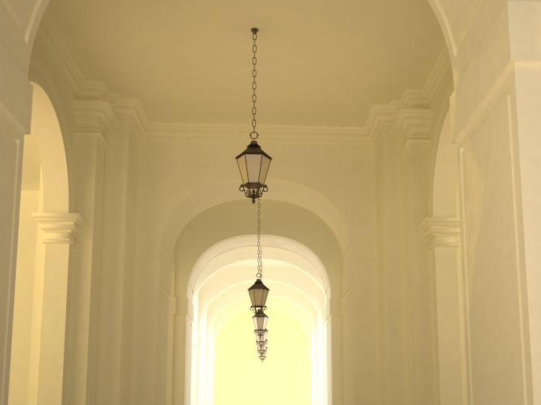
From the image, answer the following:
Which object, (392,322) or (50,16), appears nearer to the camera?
(50,16)

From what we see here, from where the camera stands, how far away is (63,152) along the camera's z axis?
10.7m

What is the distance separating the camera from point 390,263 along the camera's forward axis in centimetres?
1184

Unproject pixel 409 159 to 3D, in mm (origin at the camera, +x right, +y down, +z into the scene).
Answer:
(2360, -729, 11727)

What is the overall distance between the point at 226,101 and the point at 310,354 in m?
22.8

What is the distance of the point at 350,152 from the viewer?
13.5 m

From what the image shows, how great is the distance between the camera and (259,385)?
124 ft

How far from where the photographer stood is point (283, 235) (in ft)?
57.8

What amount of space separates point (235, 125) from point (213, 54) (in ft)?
8.58

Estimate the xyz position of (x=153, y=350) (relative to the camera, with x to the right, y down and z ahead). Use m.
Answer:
(-2.10, 2.66, 12.38)

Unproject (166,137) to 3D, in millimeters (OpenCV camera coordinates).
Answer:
(-1944, -1202, 13480)

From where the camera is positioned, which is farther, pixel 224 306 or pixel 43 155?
pixel 224 306

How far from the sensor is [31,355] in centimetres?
1062

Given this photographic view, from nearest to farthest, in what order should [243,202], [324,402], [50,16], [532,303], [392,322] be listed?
[532,303], [50,16], [392,322], [243,202], [324,402]

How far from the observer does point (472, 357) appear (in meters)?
5.23

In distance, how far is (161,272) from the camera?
13.0m

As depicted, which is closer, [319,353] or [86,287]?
[86,287]

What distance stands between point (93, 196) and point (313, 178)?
164 inches

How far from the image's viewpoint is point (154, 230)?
42.7ft

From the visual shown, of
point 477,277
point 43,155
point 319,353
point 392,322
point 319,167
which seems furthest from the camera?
point 319,353

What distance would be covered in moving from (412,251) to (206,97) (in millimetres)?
4413

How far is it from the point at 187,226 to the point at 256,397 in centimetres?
2259

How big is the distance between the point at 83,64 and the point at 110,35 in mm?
1074
